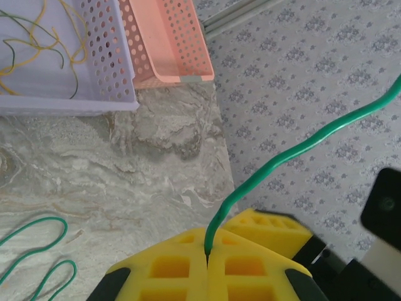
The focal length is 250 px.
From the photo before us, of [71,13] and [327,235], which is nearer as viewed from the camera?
[71,13]

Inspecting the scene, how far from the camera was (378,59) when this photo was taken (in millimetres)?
578

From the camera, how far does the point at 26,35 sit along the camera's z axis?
29.8 centimetres

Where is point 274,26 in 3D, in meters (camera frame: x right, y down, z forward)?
(0.204, -0.362, 0.707)

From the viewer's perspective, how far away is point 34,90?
11.55 inches

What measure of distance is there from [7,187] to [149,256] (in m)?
0.265

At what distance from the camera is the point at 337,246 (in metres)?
0.627

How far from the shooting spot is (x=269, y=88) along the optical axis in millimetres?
717

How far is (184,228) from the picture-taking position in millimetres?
479

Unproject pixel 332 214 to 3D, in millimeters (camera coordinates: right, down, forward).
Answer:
(335, 164, 632)

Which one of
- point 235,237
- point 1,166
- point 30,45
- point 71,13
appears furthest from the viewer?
point 71,13

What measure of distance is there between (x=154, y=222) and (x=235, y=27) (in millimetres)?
647

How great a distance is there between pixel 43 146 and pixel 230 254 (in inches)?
11.86

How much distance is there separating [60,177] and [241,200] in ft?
1.843

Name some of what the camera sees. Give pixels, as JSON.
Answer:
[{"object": "green cable", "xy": [300, 147]}]

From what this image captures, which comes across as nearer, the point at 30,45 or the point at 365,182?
the point at 30,45

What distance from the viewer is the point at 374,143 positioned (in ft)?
1.918

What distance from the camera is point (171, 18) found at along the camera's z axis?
0.550 meters
